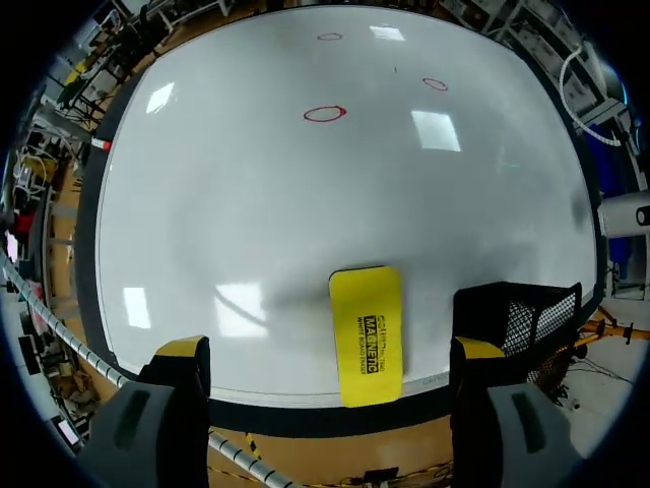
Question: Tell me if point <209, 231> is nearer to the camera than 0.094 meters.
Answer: no

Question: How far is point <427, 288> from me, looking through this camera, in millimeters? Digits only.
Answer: 164

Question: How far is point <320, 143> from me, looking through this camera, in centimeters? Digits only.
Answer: 17.4

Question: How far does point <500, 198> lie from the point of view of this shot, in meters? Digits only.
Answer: 0.168

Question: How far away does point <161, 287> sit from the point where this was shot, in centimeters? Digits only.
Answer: 16.8

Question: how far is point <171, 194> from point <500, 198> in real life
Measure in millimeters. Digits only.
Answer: 345

